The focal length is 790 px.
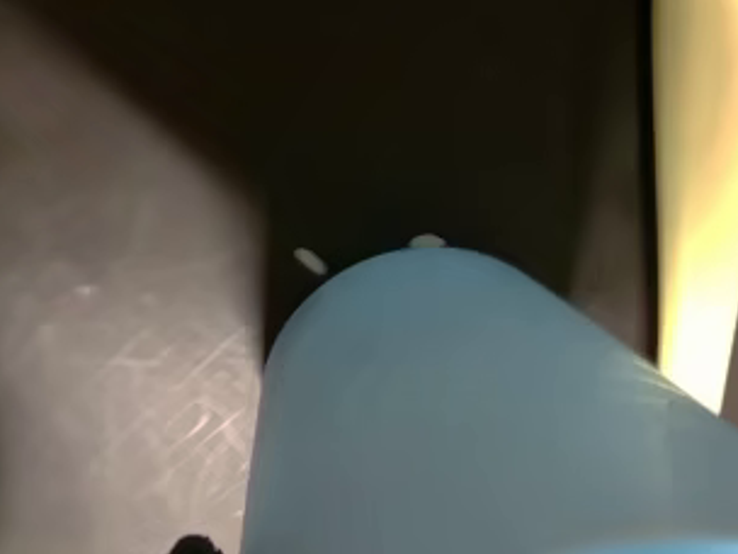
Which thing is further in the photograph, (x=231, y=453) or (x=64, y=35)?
(x=231, y=453)

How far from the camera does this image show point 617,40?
0.434 feet

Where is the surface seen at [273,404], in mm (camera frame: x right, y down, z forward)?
(-16, 21, 126)

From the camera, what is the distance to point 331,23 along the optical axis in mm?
122

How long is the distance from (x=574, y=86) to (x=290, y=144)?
0.047m

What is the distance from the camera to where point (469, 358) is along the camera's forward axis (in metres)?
0.100

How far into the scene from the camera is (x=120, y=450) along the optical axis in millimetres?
149

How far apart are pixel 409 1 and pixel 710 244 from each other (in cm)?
6.6

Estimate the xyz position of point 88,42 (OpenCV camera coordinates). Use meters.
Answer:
(-0.043, -0.036, 0.116)

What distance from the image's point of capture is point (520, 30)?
0.129 meters

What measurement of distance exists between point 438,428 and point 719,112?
0.079 metres

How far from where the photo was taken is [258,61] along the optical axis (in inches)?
4.83

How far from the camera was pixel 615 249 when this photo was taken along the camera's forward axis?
149 mm

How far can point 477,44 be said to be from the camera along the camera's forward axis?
128 millimetres

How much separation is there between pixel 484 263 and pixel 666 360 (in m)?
0.041

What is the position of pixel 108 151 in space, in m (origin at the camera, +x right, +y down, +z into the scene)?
(-0.042, -0.020, 0.124)

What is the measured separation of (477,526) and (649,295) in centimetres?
9.4

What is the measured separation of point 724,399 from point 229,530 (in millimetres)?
104

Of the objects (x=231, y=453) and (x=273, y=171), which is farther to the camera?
(x=231, y=453)

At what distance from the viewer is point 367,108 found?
12.9 cm

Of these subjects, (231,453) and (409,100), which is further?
(231,453)
